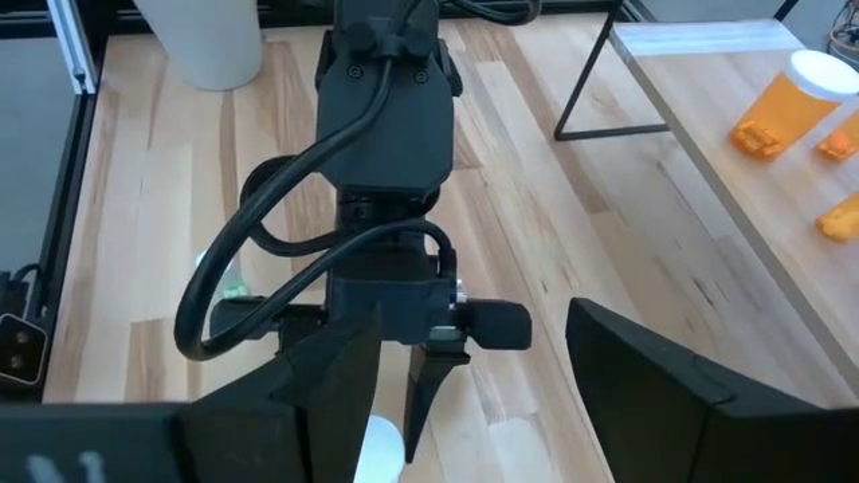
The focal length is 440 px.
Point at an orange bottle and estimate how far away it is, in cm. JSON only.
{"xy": [815, 85], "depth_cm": 27.5}
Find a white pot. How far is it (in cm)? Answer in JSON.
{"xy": [207, 28], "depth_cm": 43.5}
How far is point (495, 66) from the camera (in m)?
0.593
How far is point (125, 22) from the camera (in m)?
0.534
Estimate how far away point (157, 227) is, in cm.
40.3
